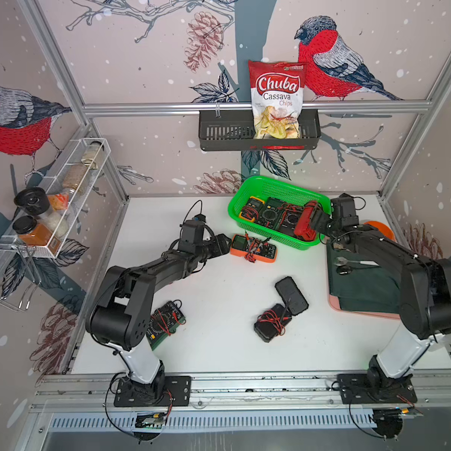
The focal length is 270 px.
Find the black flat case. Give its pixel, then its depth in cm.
(292, 296), 88.7 cm
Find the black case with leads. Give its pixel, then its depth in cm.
(271, 323), 81.9 cm
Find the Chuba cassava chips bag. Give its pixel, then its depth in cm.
(278, 111), 85.1 cm
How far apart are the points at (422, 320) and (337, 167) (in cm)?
83.2
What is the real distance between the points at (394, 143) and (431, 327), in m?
0.85
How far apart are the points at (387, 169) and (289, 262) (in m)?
0.62
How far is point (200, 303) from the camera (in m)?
0.91
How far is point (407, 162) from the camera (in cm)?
110.4
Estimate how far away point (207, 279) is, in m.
0.97
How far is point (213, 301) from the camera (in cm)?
91.3
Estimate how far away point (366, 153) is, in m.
1.15
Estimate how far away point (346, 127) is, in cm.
105.7
